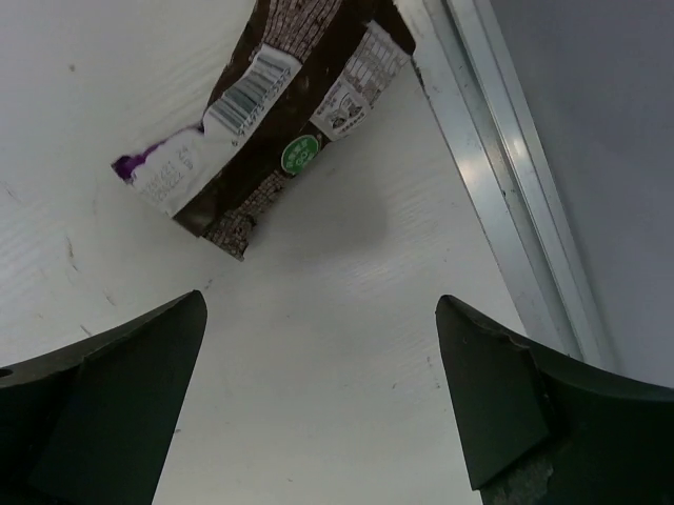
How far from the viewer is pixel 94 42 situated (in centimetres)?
14.8

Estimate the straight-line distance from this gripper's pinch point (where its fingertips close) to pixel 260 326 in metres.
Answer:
0.062

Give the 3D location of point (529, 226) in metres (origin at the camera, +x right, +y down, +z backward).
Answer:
(0.096, -0.016, -0.205)

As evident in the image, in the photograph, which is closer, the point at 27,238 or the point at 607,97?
the point at 607,97

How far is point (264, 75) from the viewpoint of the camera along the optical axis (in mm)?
131

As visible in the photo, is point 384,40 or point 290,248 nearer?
point 384,40

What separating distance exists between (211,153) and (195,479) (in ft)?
0.635

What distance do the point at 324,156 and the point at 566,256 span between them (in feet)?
0.450

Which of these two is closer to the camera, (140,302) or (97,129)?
(97,129)

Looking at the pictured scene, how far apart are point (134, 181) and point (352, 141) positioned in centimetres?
8.6

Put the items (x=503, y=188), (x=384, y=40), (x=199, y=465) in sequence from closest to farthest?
(x=384, y=40), (x=503, y=188), (x=199, y=465)

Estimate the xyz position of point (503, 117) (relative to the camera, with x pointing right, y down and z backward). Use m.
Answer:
(0.073, -0.062, -0.181)

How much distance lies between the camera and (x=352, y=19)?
0.435ft

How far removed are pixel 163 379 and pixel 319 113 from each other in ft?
0.325

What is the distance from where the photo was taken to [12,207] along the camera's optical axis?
167 millimetres

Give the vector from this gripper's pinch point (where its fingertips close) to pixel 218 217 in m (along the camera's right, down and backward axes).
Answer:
(-0.040, -0.033, -0.011)

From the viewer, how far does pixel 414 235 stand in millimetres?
189

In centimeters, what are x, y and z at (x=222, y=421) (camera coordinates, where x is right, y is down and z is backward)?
(-6.2, 8.8, -22.1)

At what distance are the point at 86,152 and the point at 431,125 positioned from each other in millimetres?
139

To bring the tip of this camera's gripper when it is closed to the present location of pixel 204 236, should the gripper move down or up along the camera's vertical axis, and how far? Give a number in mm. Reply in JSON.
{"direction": "up", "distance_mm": 26}

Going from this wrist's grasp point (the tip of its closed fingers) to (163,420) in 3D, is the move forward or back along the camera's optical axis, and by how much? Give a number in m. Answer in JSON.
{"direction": "back", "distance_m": 0.034}

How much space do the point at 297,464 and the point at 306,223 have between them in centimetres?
14.8

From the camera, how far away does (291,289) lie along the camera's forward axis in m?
0.194

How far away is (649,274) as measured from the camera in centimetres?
18.1

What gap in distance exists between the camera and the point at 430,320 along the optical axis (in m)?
0.209

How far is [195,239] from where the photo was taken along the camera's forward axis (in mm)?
180

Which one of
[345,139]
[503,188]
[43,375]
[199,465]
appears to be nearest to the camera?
[43,375]
